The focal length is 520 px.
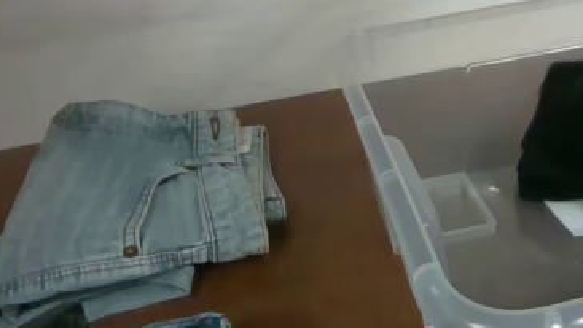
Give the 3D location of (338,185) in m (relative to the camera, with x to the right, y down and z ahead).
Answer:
(0.042, 0.019, 0.456)

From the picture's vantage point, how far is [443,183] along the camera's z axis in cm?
41.7

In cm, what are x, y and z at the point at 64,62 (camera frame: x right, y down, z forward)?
(-25.6, -11.6, 61.4)

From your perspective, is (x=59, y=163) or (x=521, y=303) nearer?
(x=521, y=303)

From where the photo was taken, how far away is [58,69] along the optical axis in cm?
61.7

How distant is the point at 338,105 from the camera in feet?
1.961

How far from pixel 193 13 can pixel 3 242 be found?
0.321 m

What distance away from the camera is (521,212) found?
1.215 ft

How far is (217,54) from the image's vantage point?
0.615 meters

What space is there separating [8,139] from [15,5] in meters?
0.166

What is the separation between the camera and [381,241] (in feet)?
1.249

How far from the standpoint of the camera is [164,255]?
0.357 metres

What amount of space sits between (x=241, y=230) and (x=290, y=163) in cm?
14.2

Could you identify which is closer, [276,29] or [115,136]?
[115,136]

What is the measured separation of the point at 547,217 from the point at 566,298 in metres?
0.078

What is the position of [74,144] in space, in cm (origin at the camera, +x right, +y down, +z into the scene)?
(-19.0, -1.8, 47.8)

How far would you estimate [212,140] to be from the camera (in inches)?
19.42

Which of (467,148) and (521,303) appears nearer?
(521,303)

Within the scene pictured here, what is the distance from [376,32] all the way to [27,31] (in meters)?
0.420

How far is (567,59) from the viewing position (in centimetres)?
38.6

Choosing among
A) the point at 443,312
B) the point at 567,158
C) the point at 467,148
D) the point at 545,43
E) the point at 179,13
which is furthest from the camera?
the point at 179,13

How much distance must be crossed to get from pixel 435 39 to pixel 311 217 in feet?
0.561

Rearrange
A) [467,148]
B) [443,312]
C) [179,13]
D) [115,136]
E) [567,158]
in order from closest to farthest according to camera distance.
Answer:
[443,312], [567,158], [467,148], [115,136], [179,13]
